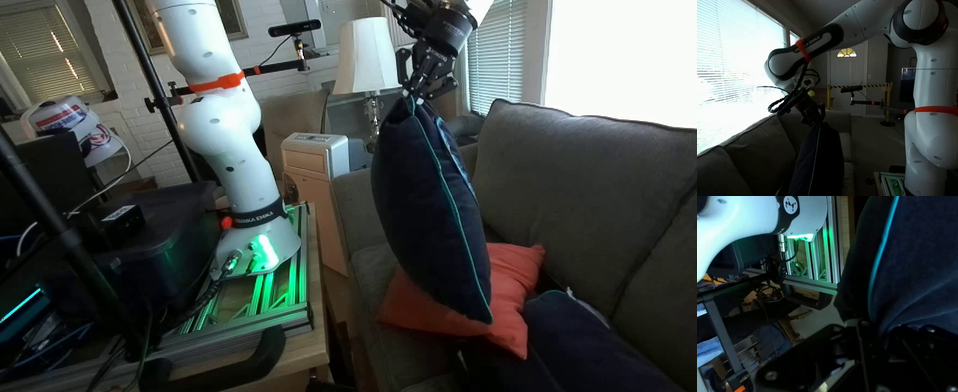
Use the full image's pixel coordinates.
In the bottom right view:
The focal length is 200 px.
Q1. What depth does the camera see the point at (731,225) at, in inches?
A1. 14.6 inches

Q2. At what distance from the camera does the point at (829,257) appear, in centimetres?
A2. 55.9 centimetres

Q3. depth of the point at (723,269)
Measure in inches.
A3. 24.3 inches

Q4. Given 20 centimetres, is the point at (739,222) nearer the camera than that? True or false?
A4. False

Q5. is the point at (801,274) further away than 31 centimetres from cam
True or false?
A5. True

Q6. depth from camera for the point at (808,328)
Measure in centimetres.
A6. 212.2 centimetres

